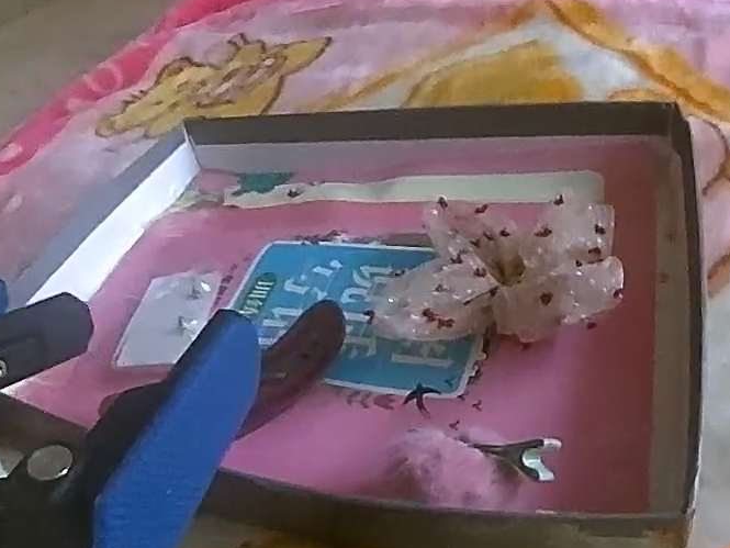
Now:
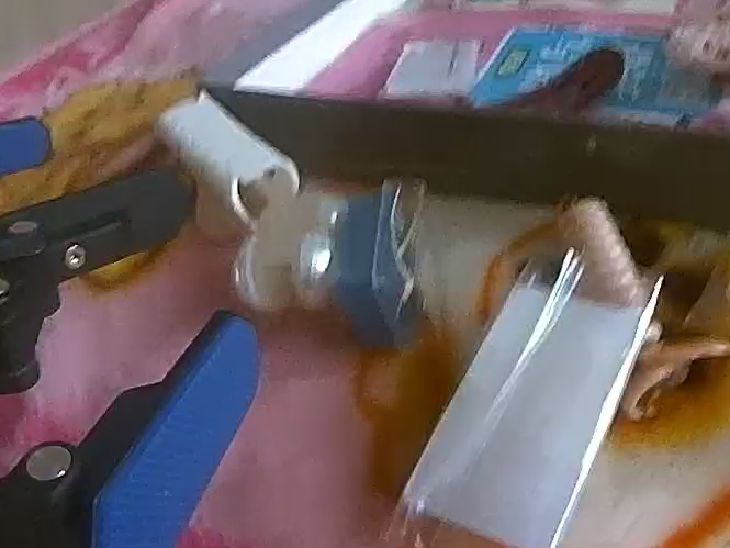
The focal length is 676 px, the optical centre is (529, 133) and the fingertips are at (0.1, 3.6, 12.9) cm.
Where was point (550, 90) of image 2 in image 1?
[271, 360]
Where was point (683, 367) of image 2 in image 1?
out of view
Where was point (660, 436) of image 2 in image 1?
out of view
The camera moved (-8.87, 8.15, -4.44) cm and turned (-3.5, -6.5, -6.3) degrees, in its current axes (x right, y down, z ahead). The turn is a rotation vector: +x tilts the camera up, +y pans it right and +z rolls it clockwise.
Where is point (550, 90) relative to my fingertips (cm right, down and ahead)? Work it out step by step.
Match in image 1: (271, 360)
Lens distortion: too large to triangulate
Estimated depth ≈ 29.7 cm
Right of the camera = (x − centre x) × depth / focal length = (550 − 529) × 29.7 / 676 = 0.9 cm
Down from the camera = (y − centre y) × depth / focal length = (90 − 133) × 29.7 / 676 = -1.9 cm
From the fingertips = (right, down, depth) − fingertips = (0.9, -1.9, 29.7) − (0.1, 3.6, 12.9) = (0.8, -5.5, 16.8) cm
Between the fingers? no
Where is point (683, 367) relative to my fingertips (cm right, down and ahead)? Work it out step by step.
Match in image 1: out of view, so can't triangulate
Estimated depth ≈ 16.7 cm
Right of the camera ≈ 4.1 cm
Down from the camera ≈ 6.1 cm
From the fingertips = (right, down, depth) − fingertips = (4.1, 6.1, 16.7) − (0.1, 3.6, 12.9) = (4.0, 2.5, 3.8) cm
Between the fingers? no
